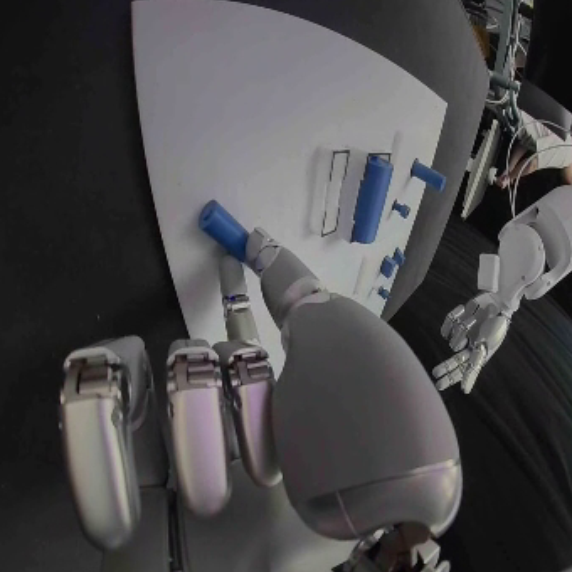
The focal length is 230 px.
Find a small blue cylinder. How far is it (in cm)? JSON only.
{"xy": [222, 227], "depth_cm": 11.2}
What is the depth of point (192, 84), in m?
0.075
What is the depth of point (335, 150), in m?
0.142
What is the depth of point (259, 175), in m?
0.125
